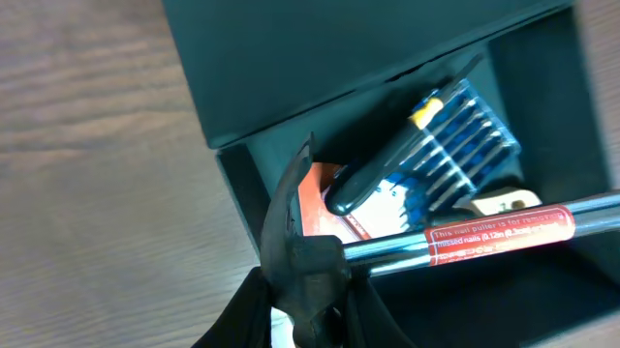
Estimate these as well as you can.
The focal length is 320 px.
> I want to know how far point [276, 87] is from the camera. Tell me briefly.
Looks like 15.9 cm.
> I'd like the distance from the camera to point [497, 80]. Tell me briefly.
Somewhere near 23.5 cm.
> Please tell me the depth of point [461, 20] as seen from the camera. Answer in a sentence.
Its depth is about 16.7 cm.
